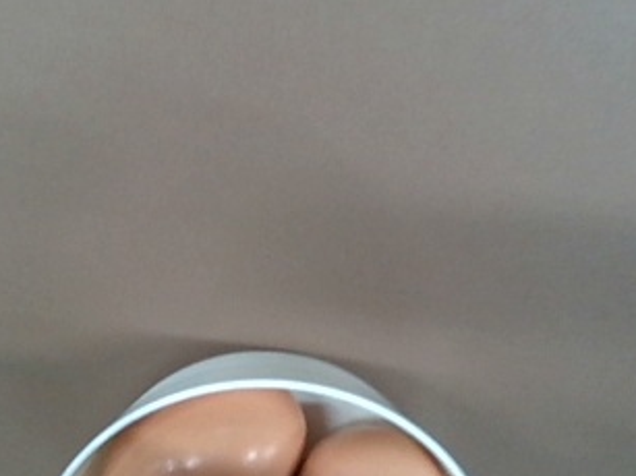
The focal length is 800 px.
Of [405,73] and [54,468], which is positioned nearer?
[405,73]

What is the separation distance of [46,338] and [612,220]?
16.7cm

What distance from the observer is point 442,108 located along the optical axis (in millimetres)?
223

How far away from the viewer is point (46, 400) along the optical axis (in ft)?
0.78

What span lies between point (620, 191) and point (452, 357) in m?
0.07

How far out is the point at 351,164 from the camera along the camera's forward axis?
0.23 m

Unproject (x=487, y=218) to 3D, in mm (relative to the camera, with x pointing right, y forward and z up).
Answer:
(48, 232, 6)

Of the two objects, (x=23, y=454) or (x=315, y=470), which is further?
(x=23, y=454)

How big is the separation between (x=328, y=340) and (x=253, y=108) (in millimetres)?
71

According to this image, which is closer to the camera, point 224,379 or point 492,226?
point 224,379

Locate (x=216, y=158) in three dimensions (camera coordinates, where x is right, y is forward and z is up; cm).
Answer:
(-2.8, 22.1, 2.2)

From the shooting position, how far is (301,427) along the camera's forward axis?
22.3cm

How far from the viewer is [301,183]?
0.23 metres

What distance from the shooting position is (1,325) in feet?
0.75

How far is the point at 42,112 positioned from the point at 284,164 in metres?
0.07

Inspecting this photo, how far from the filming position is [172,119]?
21.8cm

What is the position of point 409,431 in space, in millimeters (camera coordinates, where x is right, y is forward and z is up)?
(23, 209, -50)

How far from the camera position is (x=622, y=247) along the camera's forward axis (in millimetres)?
237

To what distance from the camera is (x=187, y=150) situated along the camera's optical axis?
0.22 meters

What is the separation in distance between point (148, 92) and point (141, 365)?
0.264 feet

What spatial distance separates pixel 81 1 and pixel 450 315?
136mm
